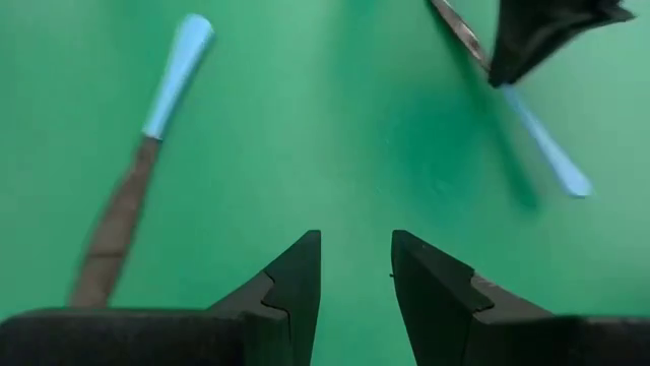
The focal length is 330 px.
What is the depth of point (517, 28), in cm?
22.4
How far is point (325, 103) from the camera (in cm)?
24.0
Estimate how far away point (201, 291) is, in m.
0.185
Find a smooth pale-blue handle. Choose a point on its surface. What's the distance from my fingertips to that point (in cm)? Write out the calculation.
Where the fingertips would meet: at (358, 240), depth ≈ 10.9 cm
Smooth pale-blue handle: at (574, 181), depth ≈ 24.7 cm
Forward = object depth − fingertip depth = 24.7 − 10.9 = 13.8 cm
Right of the fingertips ≈ 17.7 cm
Down from the fingertips ≈ -2.1 cm
Total distance = √(forward² + right² + down²) = √(13.8² + 17.7² + (-2.1)²) = 22.5 cm
